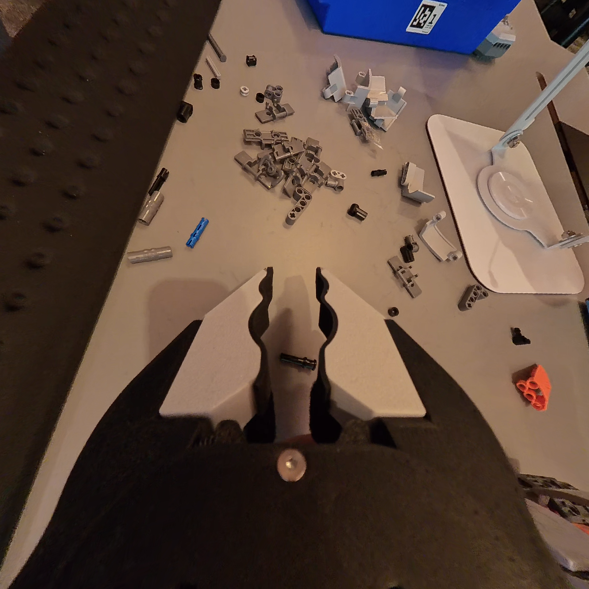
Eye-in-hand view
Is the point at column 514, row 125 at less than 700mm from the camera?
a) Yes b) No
a
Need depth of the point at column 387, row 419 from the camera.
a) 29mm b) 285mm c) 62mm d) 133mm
c
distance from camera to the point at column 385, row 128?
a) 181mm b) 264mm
b
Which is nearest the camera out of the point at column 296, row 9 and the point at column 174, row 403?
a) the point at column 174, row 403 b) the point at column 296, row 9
a
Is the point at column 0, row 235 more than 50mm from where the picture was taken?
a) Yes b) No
a
